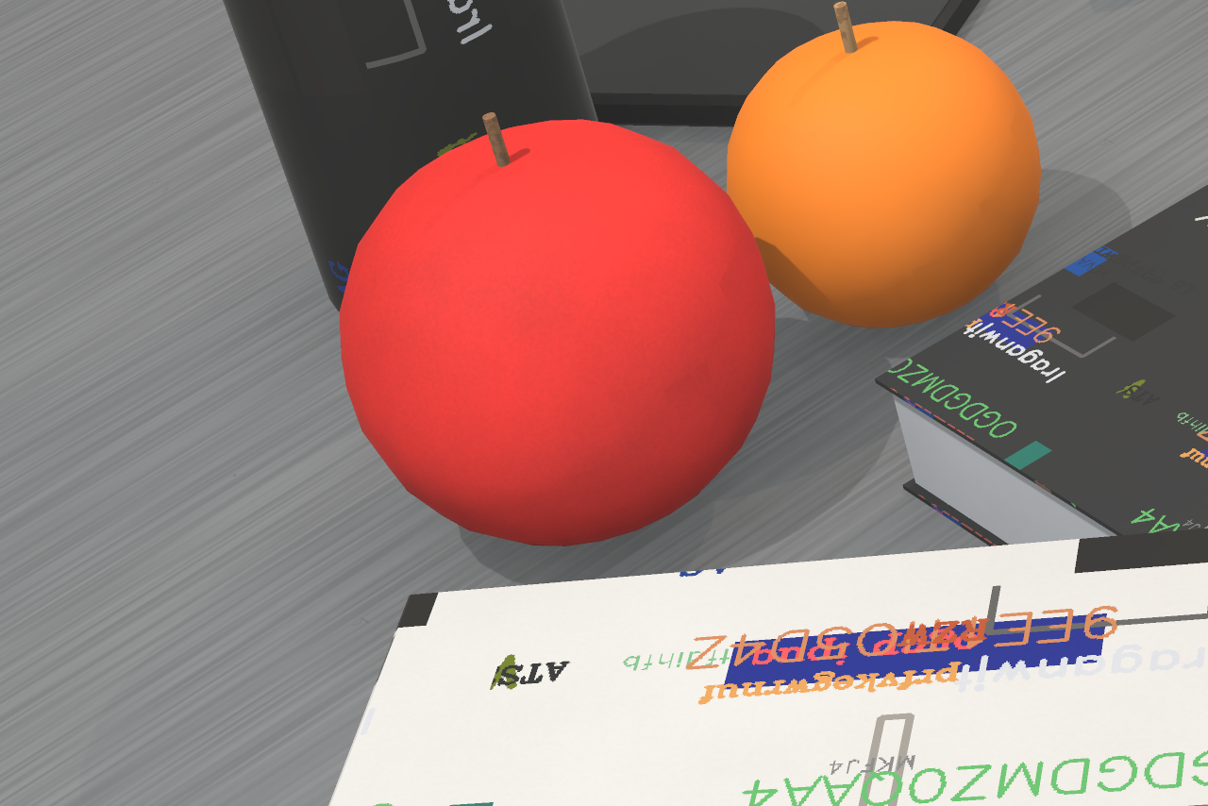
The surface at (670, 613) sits 21.5 inches from the camera.
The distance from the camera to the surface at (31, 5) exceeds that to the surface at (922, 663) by 17.5 inches.
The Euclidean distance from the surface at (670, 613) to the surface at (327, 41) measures 8.5 inches.
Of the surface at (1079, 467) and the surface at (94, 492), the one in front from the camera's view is the surface at (1079, 467).
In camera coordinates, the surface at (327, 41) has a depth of 28.5 inches.
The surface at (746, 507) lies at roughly 27.2 inches from the camera.
